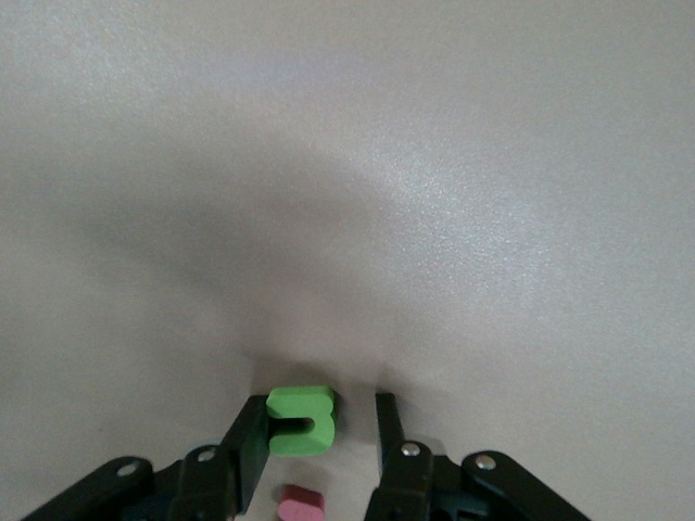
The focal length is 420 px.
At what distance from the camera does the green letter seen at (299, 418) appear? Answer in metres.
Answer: 0.153 meters.
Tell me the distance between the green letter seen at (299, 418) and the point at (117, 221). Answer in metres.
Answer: 0.095 meters.
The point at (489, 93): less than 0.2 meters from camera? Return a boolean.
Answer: True
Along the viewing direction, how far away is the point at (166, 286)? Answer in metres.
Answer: 0.149 meters.
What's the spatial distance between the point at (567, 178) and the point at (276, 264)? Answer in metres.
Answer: 0.106 meters.
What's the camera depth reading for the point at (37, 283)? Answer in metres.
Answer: 0.149 meters.
